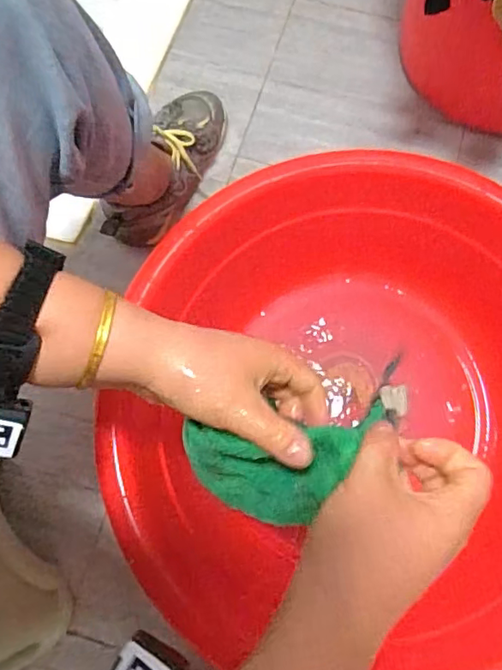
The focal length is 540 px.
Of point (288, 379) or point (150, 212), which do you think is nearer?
point (288, 379)

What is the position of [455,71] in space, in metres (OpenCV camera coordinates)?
(0.264, -0.341, 0.645)

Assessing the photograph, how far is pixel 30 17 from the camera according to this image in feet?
0.961

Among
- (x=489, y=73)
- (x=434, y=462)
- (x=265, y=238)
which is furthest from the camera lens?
(x=489, y=73)

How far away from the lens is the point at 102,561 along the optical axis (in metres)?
0.632

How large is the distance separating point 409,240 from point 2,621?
55.8 cm

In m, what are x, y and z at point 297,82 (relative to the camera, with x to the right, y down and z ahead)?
(0.067, -0.361, 0.736)

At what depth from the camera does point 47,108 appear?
0.324 metres

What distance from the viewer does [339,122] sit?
0.726 metres

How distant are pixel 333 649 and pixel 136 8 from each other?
3.106 feet

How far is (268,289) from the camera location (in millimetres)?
627

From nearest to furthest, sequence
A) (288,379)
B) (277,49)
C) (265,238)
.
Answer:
(288,379), (265,238), (277,49)

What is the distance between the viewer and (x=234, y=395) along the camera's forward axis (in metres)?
0.318

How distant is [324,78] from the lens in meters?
0.742

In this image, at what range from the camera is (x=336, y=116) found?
0.726m

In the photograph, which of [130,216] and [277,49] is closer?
[130,216]

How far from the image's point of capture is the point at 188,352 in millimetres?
319

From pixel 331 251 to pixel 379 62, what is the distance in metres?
0.331

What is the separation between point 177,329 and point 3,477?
419 millimetres

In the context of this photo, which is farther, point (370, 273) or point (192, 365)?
point (370, 273)

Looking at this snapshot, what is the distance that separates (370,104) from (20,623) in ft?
2.405

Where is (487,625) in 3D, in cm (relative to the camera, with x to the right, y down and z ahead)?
(19.5, 23.6, 44.8)

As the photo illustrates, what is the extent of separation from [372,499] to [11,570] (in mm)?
477
